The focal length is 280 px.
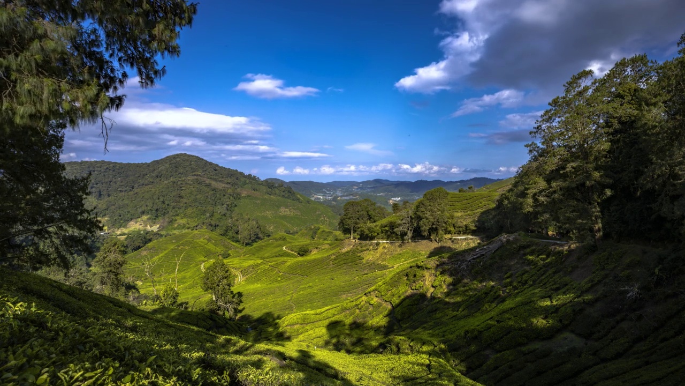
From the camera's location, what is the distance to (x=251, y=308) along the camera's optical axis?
6228cm

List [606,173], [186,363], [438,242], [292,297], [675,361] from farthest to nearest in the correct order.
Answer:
1. [438,242]
2. [292,297]
3. [606,173]
4. [675,361]
5. [186,363]

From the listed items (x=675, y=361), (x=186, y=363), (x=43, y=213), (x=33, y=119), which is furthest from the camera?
(x=43, y=213)

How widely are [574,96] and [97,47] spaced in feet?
104

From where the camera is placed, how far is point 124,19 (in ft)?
29.5

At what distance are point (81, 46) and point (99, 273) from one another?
6689cm

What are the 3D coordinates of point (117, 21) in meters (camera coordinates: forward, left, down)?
(8.99, 7.27, -5.54)

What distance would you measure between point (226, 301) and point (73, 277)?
108 feet

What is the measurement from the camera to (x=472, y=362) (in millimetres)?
17906

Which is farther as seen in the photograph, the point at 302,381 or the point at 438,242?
the point at 438,242

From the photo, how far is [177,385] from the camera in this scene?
433 cm

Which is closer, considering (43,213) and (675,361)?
(675,361)

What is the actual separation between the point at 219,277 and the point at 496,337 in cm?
5614

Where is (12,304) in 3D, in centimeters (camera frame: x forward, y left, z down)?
(576, 683, 230)

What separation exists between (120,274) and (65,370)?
63.9 m

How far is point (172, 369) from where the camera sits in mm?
4930

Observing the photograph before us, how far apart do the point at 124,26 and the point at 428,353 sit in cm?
2114

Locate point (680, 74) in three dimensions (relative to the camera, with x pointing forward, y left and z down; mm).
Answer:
(19859, -24097, -8452)

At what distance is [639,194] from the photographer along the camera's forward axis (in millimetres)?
24406

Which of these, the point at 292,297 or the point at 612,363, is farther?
the point at 292,297

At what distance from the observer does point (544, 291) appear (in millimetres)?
21828

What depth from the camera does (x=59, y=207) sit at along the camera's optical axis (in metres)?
18.5

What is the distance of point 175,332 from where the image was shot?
14102 millimetres
